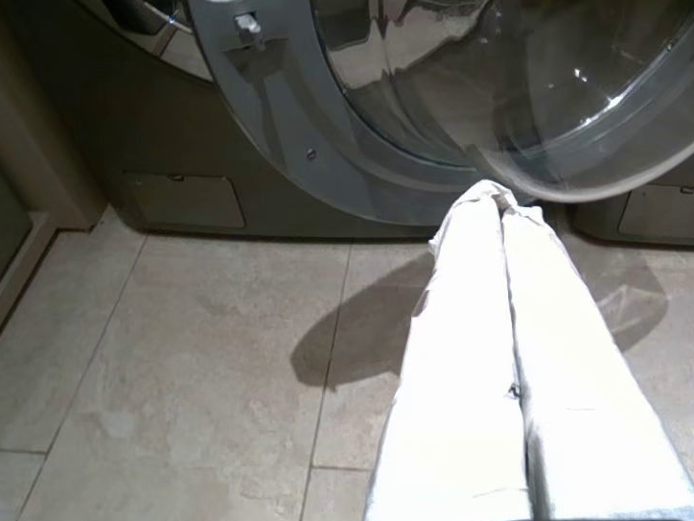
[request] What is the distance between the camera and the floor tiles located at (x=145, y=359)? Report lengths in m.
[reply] Roughly 0.978m from the viewpoint.
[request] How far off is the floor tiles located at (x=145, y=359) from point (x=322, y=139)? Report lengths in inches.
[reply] Straight line: 23.8in.
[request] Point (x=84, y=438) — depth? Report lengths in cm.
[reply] Roughly 91.1cm from the viewpoint.
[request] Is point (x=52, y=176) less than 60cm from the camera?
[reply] nope
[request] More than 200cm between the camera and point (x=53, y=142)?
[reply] nope
